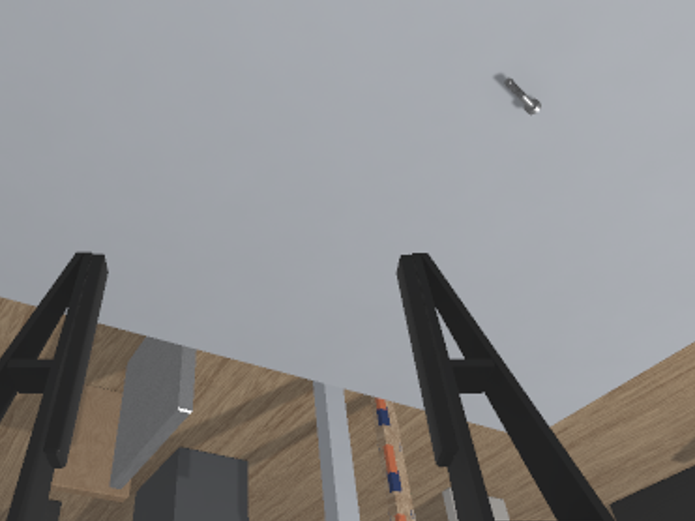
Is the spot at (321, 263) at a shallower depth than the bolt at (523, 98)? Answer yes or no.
No
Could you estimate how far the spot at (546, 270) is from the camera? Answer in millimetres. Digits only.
545
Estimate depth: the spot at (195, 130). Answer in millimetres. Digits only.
394
